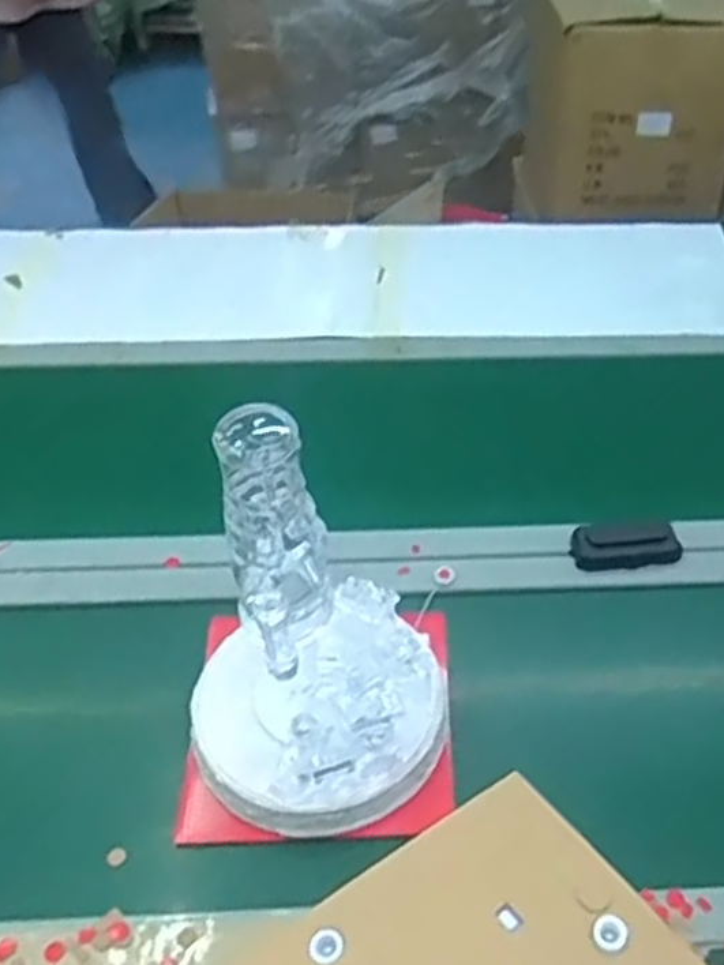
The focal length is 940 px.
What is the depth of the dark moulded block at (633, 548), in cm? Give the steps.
Edge pixels: (569, 552), (681, 543)
Physical size ≈ 11.3 cm
Size in the image = √((681 − 569)² + (552 − 543)²) = 112 px
Depth = focal length × physical size / size in the image = 940 × 11.3 / 112 = 94.8 cm
